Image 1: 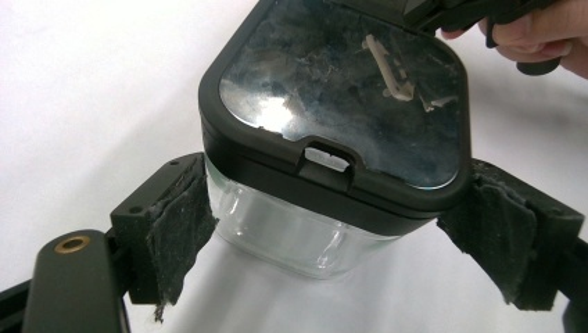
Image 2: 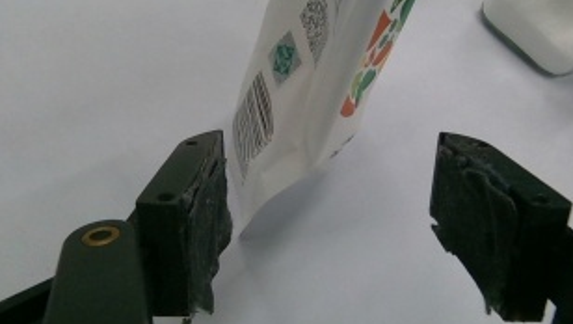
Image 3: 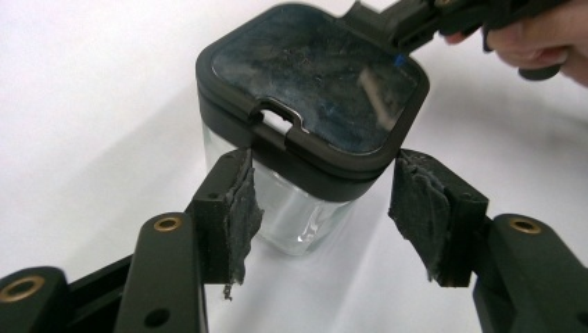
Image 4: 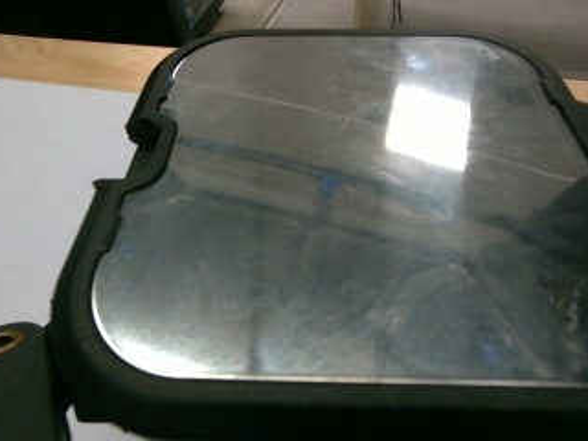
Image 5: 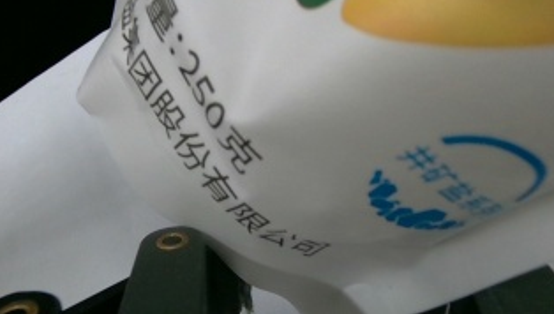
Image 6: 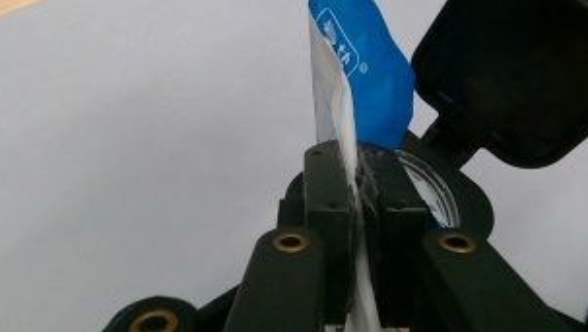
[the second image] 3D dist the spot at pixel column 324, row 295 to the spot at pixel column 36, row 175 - 0.110 meters.
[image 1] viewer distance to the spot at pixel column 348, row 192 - 0.078 meters.
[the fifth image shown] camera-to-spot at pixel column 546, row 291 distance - 0.059 meters.
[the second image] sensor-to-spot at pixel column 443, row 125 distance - 0.204 meters.
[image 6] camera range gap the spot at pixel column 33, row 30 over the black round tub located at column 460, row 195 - 0.110 meters.
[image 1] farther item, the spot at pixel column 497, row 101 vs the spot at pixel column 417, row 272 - The spot at pixel column 497, row 101.
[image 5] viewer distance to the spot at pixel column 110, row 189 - 0.199 meters.
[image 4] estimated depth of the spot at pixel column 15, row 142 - 0.232 meters.
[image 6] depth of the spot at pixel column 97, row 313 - 0.207 meters.
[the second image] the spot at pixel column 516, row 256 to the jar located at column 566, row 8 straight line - 0.216 meters.
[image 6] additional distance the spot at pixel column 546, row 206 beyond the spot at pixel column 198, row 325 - 0.218 meters.
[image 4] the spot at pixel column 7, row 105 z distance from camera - 0.255 meters.
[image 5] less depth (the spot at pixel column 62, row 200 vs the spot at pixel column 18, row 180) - The spot at pixel column 62, row 200.
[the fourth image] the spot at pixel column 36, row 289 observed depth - 0.168 meters.
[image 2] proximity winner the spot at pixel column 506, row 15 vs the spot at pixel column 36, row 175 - The spot at pixel column 36, row 175.
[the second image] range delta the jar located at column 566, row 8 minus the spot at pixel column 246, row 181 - 0.084 meters.
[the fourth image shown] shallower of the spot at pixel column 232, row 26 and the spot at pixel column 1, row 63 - The spot at pixel column 1, row 63.
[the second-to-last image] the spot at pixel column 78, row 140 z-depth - 0.247 meters.
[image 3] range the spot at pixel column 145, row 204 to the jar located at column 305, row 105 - 0.107 meters.
